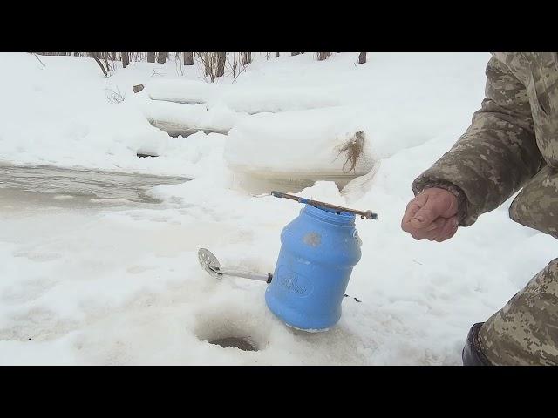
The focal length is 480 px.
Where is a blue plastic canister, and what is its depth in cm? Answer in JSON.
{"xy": [314, 268], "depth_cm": 138.5}
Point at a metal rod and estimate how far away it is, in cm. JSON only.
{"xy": [326, 205], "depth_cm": 137.4}
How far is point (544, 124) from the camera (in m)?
1.174
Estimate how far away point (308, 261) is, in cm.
138.7
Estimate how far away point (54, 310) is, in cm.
143.7
